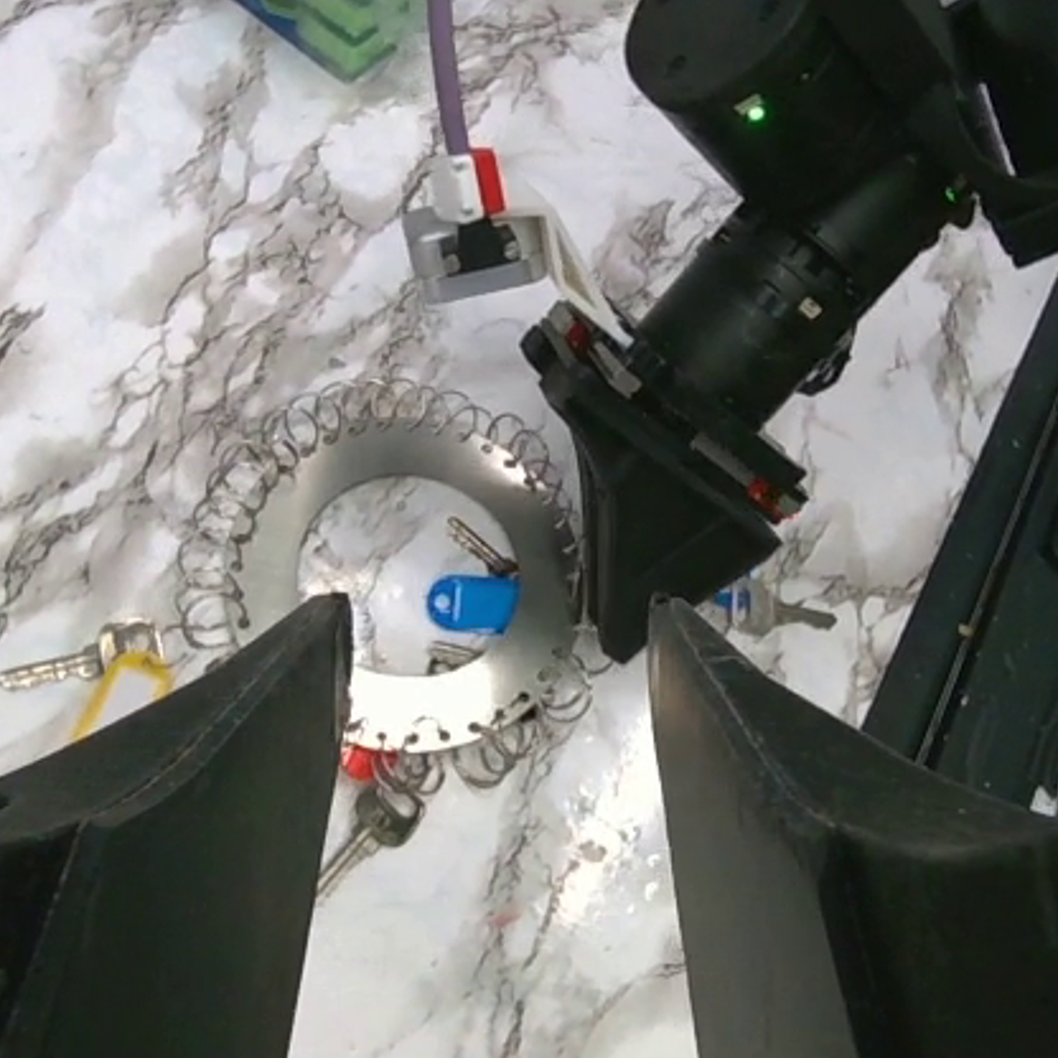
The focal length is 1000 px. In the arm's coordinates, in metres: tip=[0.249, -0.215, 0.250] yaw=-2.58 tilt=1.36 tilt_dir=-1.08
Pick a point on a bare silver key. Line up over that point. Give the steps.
Bare silver key: at (382, 825)
Where the gripper would land: (336, 837)
Error right in the image ≈ 0.016 m
Error up in the image ≈ 0.004 m
Image right, in the arm's axes = (cos(yaw), sin(yaw)) = (cos(-2.58), sin(-2.58)) = (-0.846, -0.533)
Image up, in the arm's axes = (-sin(yaw), cos(yaw)) = (0.533, -0.846)
Move = error right · image right + error up · image up = 0.016 · (-0.846, -0.533) + 0.004 · (0.533, -0.846) = (-0.011, -0.012) m
Target = tip + move = (0.249, -0.215) + (-0.011, -0.012) = (0.238, -0.227) m
Distance to move = √((-0.011)² + (-0.012)²) = 0.016 m
Lined up before the move (within 0.02 m)? 0.016 < 0.02, so yes
